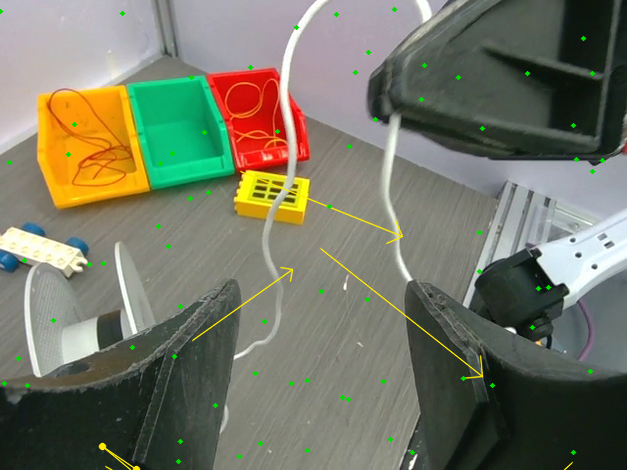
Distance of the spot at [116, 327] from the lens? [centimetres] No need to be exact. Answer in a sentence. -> The distance between the lens and the spot at [116, 327] is 36cm.
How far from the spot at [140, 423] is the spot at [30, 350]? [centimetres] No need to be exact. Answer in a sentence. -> The real-world distance between the spot at [30, 350] and the spot at [140, 423] is approximately 28cm.
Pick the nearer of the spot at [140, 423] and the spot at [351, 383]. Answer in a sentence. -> Comparing how far the spot at [140, 423] and the spot at [351, 383] are from the camera, the nearer is the spot at [140, 423].
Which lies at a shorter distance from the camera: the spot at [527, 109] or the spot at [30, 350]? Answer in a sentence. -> Of the spot at [527, 109] and the spot at [30, 350], nearest the camera position is the spot at [527, 109].
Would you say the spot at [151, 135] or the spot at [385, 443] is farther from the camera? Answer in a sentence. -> Of the spot at [151, 135] and the spot at [385, 443], the one with the larger depth is the spot at [151, 135].
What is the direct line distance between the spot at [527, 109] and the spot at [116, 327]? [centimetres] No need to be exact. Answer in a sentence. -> As the crow flies, the spot at [527, 109] to the spot at [116, 327] is 35cm.
